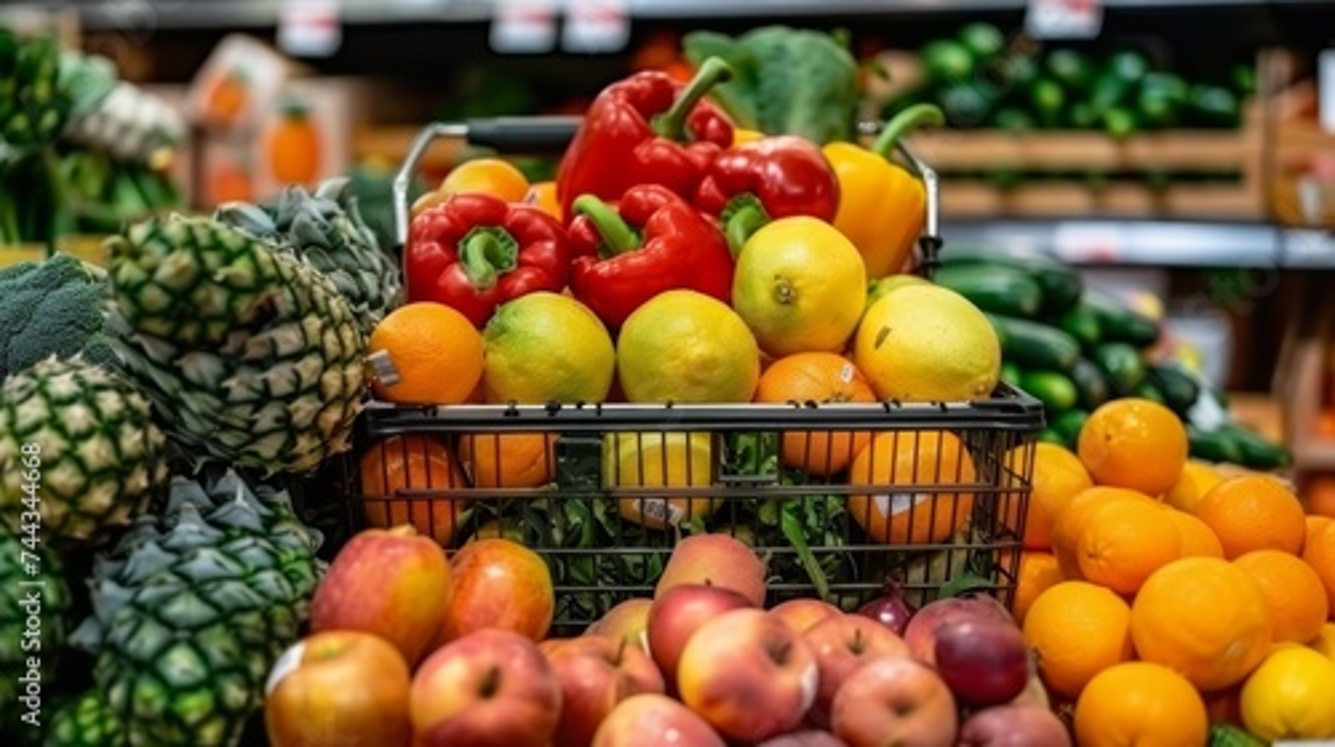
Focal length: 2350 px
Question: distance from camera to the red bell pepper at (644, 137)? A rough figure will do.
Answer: 1.43 m

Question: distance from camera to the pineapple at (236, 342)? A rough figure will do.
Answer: 1.11 m

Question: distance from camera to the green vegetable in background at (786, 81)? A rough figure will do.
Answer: 1.62 m

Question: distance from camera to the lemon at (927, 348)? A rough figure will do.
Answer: 1.25 m

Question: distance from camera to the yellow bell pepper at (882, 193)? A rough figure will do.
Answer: 1.44 m

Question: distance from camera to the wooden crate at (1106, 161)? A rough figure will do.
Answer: 2.56 m

